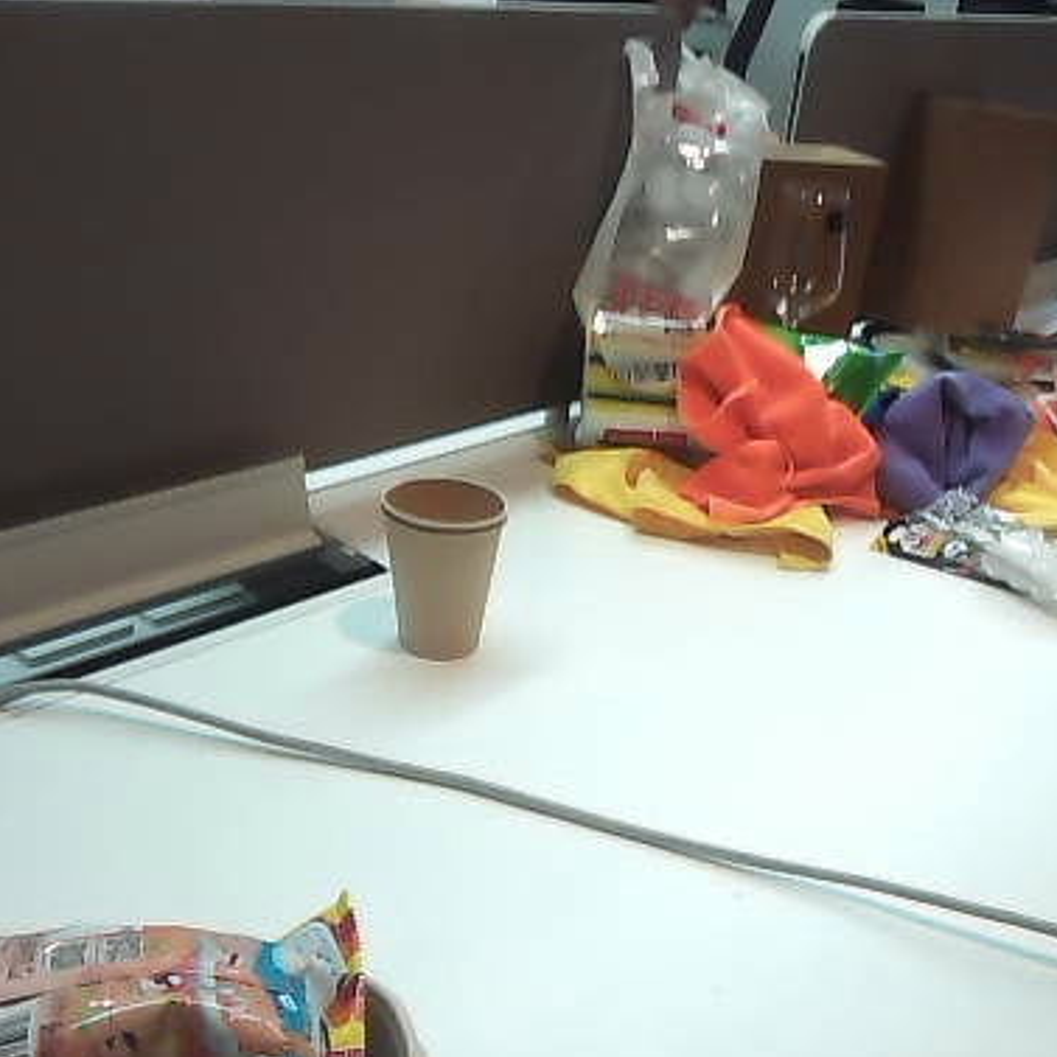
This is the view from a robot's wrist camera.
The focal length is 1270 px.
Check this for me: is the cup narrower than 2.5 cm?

No

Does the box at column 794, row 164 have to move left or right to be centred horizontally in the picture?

left

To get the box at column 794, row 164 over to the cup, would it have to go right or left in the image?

left

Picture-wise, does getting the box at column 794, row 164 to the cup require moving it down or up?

down

